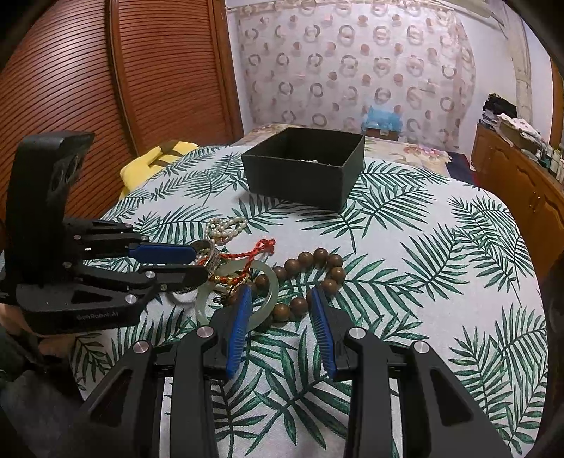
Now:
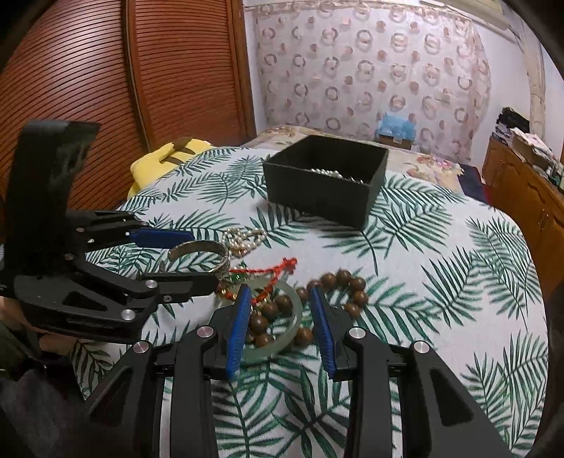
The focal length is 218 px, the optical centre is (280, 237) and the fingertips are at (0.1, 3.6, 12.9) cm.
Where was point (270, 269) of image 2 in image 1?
[250, 252]
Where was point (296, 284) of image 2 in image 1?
[275, 265]
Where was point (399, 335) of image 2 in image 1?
[379, 309]
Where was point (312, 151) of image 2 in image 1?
[289, 141]
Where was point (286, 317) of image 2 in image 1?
[265, 297]
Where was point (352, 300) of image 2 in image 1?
[329, 276]
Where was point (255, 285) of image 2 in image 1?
[235, 268]
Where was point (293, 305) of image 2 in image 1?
[270, 283]
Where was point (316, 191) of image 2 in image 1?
[294, 179]
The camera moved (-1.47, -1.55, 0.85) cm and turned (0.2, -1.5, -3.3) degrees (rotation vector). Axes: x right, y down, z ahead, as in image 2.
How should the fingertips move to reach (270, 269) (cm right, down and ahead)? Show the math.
Same point in image 1: (250, 252)
Lens distortion: small
With the camera's turn undone = (250, 252) rotated by (-0.2, 1.5, 3.3) degrees = (255, 251)
Disparity in y = 251 - 269 = -18 px
Pixels from centre = 251 - 237 = 14 px
Depth = (focal length × move down - pixels from centre × move ahead) / disparity = (218 × (-1.55) - 14 × 0.85) / (-18) = (-337.9 - 11.9) / (-18) = -349.8 / (-18) = 19.4 cm
Right of the camera = (x - centre x) × depth / focal length = (270 - 280) × 19.4 / 218 = -0.9 cm
Down from the camera = (y - centre y) × depth / focal length = (269 - 237) × 19.4 / 218 = 2.8 cm
From the fingertips = (right, down, depth) - fingertips = (-0.9, 2.8, 19.4) - (0.1, 3.6, 12.9) = (-1.0, -0.8, 6.5) cm
Between the fingers? no
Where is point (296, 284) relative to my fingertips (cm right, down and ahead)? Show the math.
Same point in image 1: (275, 265)
Lens distortion: too large to triangulate
Depth ≈ 18.6 cm
Right of the camera = (x - centre x) × depth / focal length = (296 - 280) × 18.6 / 218 = 1.4 cm
Down from the camera = (y - centre y) × depth / focal length = (284 - 237) × 18.6 / 218 = 4.0 cm
From the fingertips = (right, down, depth) - fingertips = (1.4, 4.0, 18.6) - (0.1, 3.6, 12.9) = (1.3, 0.4, 5.7) cm
Between the fingers? no
